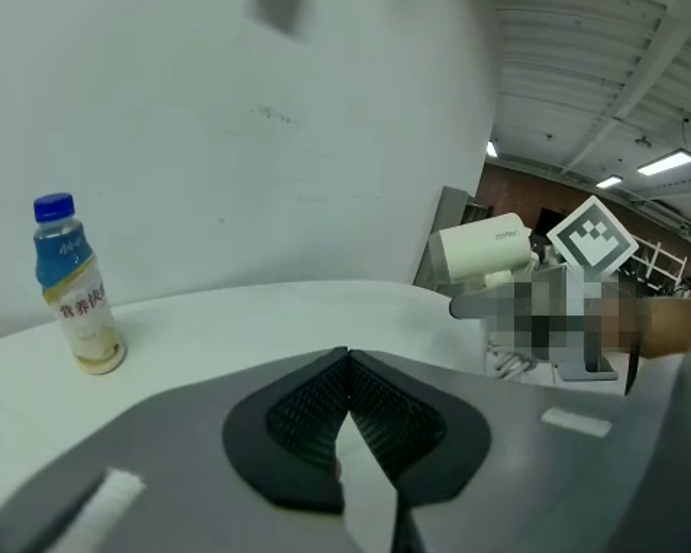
how far away is the spot at (231, 278) from the camera in this shot
about 40.5 cm
How far into the scene is the spot at (429, 368), counting from the camera?
about 9.4 cm
Estimate how far from the lens the spot at (213, 204) is.
about 31.7 cm
What's the extra depth of the spot at (322, 154) beyond the spot at (477, 385)?
about 34.8 cm
